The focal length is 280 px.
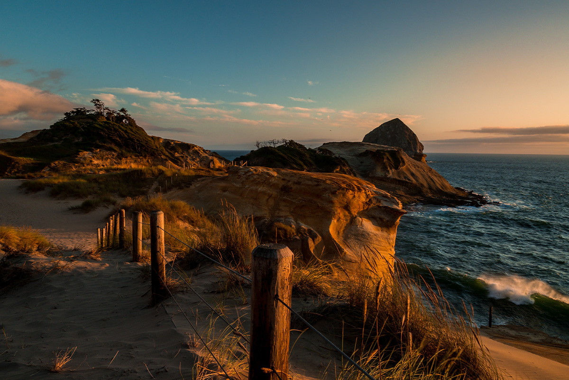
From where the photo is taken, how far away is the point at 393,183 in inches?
1270

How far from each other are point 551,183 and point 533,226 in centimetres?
4540

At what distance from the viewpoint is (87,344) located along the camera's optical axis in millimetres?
3018

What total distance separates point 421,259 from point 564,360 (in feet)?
27.4

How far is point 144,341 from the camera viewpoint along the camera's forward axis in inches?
118

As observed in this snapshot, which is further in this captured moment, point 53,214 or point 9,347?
point 53,214

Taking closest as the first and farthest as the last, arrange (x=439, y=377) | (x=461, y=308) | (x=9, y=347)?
(x=439, y=377)
(x=9, y=347)
(x=461, y=308)

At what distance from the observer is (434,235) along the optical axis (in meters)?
18.7

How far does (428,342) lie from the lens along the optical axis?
8.73 ft

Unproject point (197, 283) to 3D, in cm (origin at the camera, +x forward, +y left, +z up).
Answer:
(458, 143, -154)

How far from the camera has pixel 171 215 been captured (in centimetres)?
1055

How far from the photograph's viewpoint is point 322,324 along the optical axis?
3336mm

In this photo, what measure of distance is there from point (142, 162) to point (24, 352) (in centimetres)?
2714

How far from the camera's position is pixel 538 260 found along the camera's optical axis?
48.5 ft

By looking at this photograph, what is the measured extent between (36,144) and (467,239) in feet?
122

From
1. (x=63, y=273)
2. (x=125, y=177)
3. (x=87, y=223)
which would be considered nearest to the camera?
(x=63, y=273)

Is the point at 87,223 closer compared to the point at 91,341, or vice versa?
the point at 91,341

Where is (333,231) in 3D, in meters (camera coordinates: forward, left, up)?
(8.34, -1.47, -1.25)

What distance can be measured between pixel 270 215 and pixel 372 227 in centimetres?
331

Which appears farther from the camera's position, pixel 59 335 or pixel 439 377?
pixel 59 335

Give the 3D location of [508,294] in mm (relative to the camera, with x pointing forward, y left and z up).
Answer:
(10930, -8805, -4099)

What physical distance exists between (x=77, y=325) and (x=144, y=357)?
1.67m

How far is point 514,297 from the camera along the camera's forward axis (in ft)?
35.1
